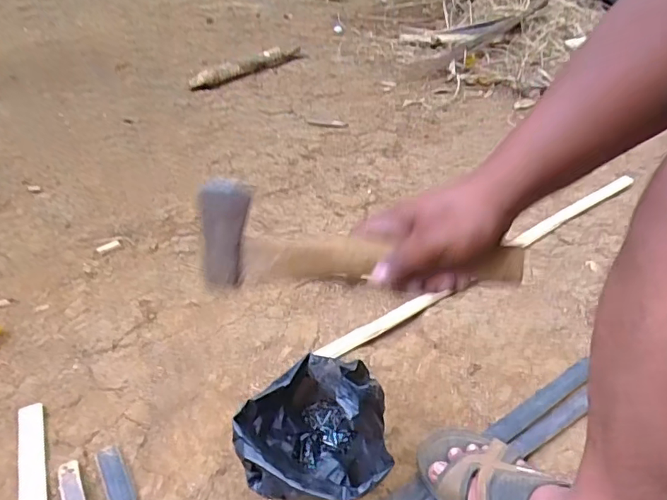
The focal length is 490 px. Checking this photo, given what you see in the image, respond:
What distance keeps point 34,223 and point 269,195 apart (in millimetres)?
545

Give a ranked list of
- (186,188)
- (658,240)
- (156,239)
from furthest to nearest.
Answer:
(186,188), (156,239), (658,240)

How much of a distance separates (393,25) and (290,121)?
113.2cm

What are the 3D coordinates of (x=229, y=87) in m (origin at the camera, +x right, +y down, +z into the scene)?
(-0.406, -0.634, 1.925)

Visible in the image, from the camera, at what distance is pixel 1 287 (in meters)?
0.959

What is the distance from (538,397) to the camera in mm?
691

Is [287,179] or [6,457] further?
[287,179]

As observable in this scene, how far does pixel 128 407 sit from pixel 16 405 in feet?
0.552

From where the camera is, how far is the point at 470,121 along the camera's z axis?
1471mm

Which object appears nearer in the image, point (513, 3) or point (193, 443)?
point (193, 443)

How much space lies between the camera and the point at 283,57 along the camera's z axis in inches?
82.78

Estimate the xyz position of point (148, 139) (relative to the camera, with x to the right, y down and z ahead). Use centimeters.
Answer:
(-58.5, -34.9, 155.9)

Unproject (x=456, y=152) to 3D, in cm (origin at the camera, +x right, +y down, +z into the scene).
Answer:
(33.7, -26.8, 135.2)

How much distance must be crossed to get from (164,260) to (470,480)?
2.242 feet

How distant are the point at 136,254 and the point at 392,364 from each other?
579mm

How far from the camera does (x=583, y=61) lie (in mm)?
355

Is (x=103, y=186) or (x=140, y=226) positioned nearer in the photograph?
(x=140, y=226)

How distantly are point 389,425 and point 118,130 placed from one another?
1.391 metres

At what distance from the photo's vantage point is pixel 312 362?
0.578 meters

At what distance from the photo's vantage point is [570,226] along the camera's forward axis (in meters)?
0.998

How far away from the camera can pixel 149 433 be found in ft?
2.239

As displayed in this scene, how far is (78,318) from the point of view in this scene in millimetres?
877

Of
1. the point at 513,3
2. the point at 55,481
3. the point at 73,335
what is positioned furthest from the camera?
the point at 513,3
